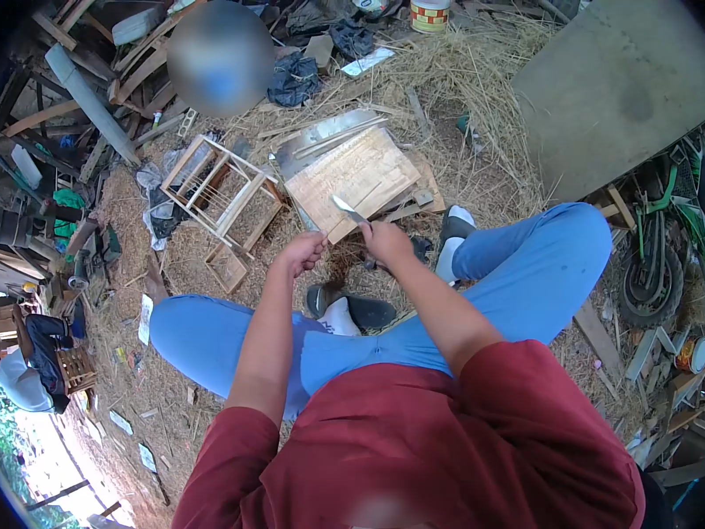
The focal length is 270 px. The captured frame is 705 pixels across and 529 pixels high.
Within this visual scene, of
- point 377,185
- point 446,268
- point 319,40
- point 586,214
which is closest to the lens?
point 586,214

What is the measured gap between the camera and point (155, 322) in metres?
0.41

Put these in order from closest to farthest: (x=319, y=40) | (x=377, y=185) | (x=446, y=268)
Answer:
(x=377, y=185)
(x=446, y=268)
(x=319, y=40)

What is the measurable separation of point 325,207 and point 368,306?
35.0cm

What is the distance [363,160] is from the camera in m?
0.64

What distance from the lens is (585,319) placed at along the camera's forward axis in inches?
28.41

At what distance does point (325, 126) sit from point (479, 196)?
0.55 meters

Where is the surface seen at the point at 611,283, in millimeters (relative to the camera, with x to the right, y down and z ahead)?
(1053, 73, 719)

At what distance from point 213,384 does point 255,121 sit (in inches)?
38.25

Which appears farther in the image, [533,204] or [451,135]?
[451,135]

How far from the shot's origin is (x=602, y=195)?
0.68 m

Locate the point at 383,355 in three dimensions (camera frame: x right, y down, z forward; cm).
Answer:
(5.0, 15.0, 42.7)

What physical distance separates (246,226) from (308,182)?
39.9cm

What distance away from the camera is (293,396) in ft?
1.35

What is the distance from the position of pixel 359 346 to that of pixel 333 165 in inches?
16.68

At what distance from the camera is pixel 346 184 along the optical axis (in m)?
0.63

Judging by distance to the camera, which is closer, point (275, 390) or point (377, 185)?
point (275, 390)

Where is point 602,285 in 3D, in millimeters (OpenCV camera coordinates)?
(989, 80, 729)

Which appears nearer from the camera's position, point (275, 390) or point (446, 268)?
point (275, 390)

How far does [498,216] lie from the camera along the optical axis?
808 millimetres

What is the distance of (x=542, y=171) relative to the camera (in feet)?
2.37

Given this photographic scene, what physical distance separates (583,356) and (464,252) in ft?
2.38

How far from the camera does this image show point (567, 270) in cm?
31.3
